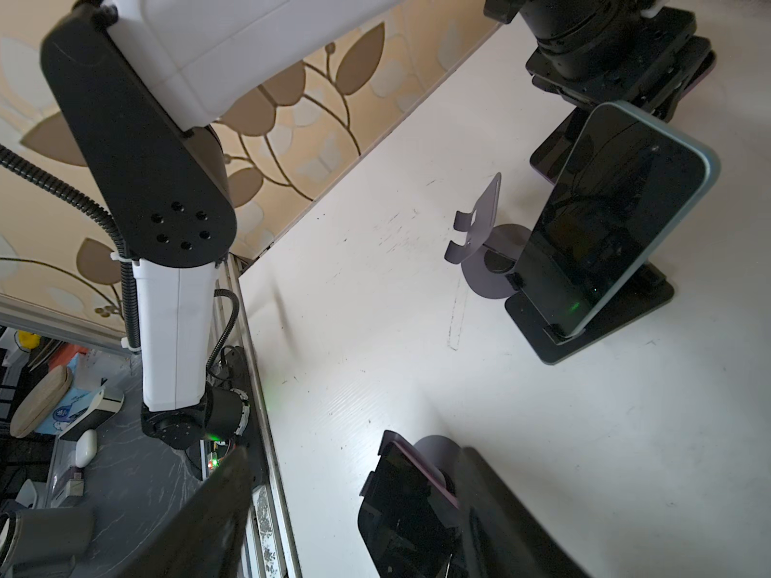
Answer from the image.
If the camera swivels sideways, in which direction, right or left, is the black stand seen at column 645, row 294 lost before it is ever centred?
left

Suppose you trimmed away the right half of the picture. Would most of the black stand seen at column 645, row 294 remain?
no

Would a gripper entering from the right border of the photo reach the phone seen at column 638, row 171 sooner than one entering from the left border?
yes

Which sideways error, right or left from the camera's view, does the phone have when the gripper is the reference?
right

